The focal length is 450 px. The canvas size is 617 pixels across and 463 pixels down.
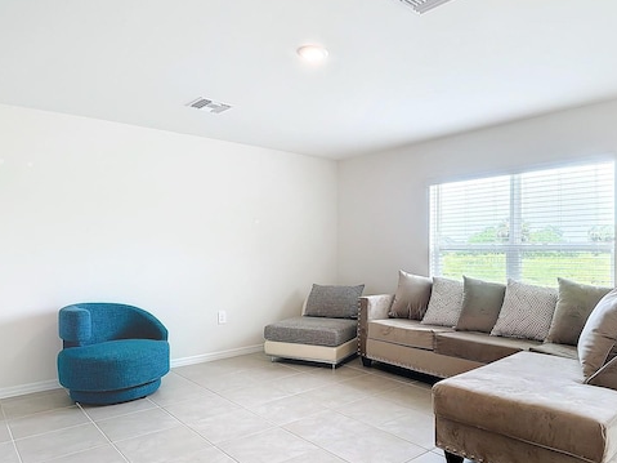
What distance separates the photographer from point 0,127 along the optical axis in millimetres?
3841

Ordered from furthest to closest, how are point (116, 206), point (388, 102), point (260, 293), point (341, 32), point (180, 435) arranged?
1. point (260, 293)
2. point (116, 206)
3. point (388, 102)
4. point (180, 435)
5. point (341, 32)

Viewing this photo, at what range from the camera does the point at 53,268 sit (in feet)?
13.2

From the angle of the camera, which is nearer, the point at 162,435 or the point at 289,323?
the point at 162,435

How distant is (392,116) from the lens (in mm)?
3943

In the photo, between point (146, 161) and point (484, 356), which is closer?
point (484, 356)

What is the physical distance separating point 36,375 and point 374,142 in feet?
12.7

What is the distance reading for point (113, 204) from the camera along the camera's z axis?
4.32 meters

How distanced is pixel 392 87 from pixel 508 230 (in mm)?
1869

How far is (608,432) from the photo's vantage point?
1.73 meters

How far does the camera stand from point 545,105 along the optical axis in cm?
354

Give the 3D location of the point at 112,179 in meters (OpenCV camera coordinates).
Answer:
(-1.81, -0.48, 4.33)

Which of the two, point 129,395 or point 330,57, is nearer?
point 330,57

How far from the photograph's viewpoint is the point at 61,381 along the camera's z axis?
3.53 metres

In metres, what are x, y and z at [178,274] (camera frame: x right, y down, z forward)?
(-1.32, 0.44, 4.67)

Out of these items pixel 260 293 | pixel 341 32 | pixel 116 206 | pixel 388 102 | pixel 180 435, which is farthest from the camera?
pixel 260 293

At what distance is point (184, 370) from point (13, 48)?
3015 mm

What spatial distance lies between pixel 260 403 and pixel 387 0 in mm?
2883

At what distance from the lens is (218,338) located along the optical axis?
493cm

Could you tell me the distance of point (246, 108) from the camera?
3842 millimetres

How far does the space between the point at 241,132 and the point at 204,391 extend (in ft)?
8.19

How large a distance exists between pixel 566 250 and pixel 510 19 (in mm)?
2206

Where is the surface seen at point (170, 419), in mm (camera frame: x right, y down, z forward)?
(-965, 1329, 3201)
